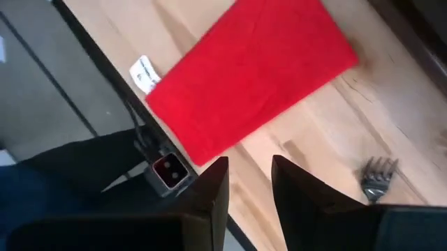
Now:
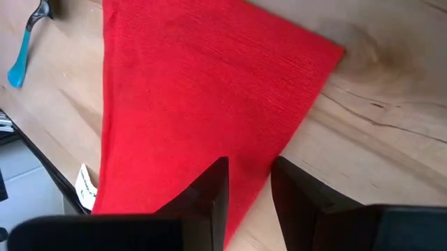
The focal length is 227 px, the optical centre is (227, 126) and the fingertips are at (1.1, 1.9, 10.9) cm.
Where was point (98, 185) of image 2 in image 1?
[162, 76]
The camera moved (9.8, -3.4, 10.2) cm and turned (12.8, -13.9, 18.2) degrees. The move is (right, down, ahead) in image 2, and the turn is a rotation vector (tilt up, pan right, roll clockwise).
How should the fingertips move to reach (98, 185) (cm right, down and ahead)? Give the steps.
Match in image 1: (162, 76)
Lens distortion: small
Corrected for the turn = (162, 76) rotated by (-12.8, 13.9, -18.2) degrees = (215, 141)
Disparity in x = 215 − 98 = 117 px
Pixels from centre = 215 − 227 = -12 px
Depth = (focal length × move right − pixels from centre × move ahead) ÷ disparity = (227 × 9.8 − (-12) × 10.2) ÷ 117 = (2224.6 − (-122.4)) ÷ 117 = 2347 ÷ 117 = 20.1 cm
Right of the camera = (x − centre x) × depth ÷ focal length = (98 − 227) × 20.1 ÷ 227 = -11.4 cm
Down from the camera = (y − centre y) × depth ÷ focal length = (185 − 126) × 20.1 ÷ 227 = 5.2 cm
Offset = (right, down, depth) − fingertips = (-11.4, 5.2, 20.1) − (1.1, 1.9, 10.9) = (-12.5, 3.3, 9.2) cm
If I closed now, would that point be between the fingertips? no
